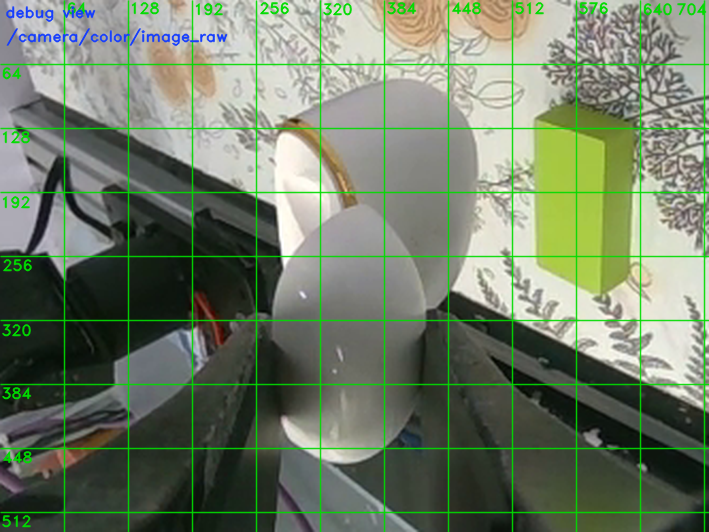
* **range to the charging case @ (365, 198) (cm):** 13.6
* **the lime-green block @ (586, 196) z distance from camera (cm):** 25.1
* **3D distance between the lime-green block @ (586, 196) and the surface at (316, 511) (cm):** 37.3
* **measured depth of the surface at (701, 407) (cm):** 26.8
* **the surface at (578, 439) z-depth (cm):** 9.4
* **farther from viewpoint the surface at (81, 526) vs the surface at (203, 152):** surface at (203, 152)
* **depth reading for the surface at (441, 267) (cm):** 14.9
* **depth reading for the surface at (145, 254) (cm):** 54.0
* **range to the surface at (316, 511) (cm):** 57.2
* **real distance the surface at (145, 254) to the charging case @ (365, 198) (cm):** 42.3
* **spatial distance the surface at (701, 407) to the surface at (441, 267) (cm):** 15.3
